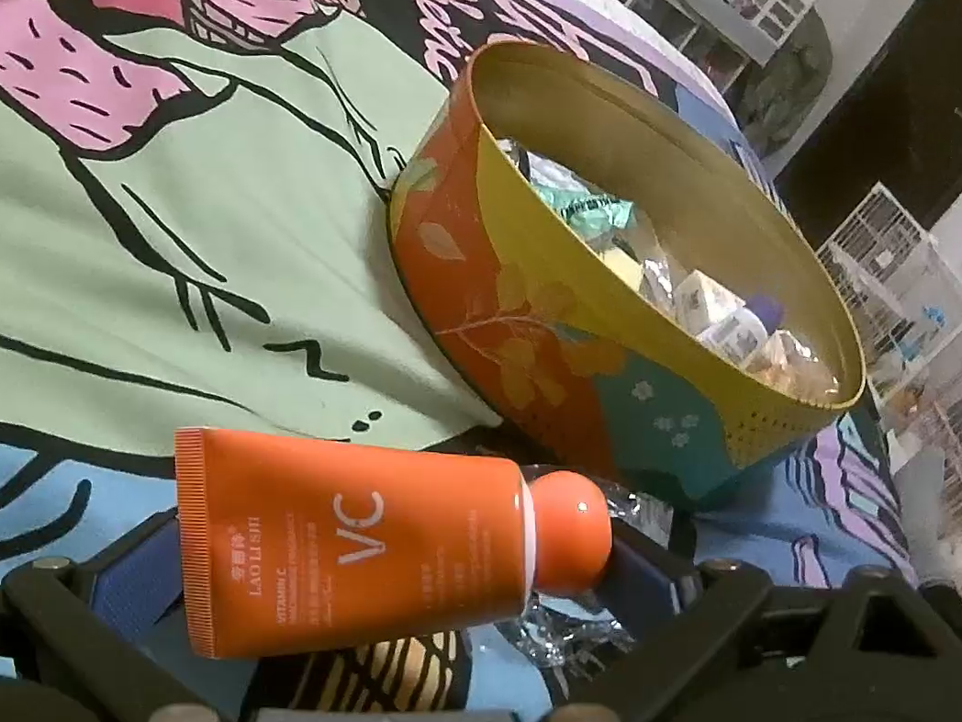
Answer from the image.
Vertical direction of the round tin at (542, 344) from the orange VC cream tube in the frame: up
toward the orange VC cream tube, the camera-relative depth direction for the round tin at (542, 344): closer
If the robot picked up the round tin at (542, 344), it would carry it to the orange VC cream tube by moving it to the left in the frame.
